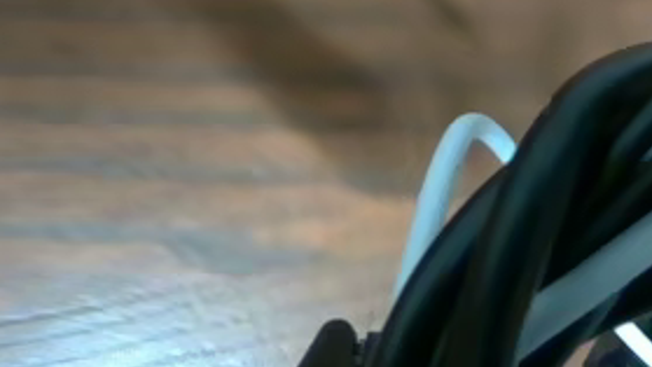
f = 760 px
How far is the spot at (x=419, y=106) from me, looking through this camera? No need to be exact. 200 millimeters
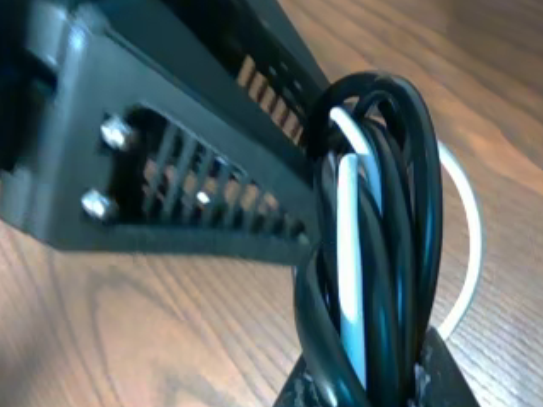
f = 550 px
How far is the spot at (x=457, y=344) from me, looking through this camera? No need to be exact. 254 millimeters
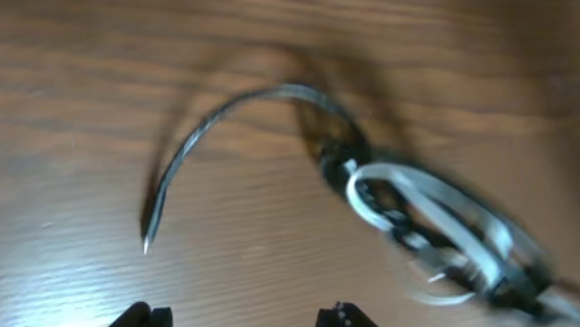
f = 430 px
How far is the spot at (x=362, y=299) from me, looking through this camera? No need to be exact. 299 millimeters
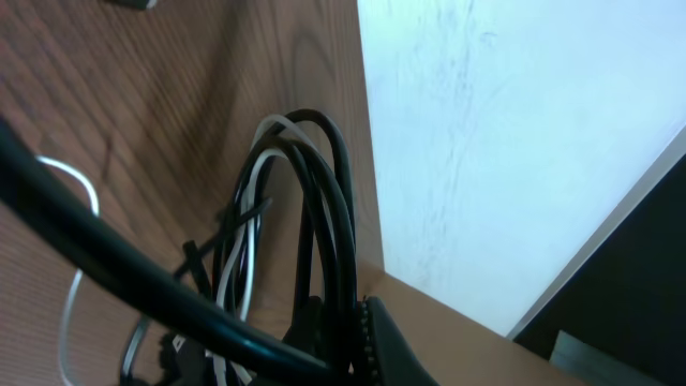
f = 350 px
How far is the spot at (x=374, y=107) from me, looking through this camera? No need to be exact. 540 millimeters
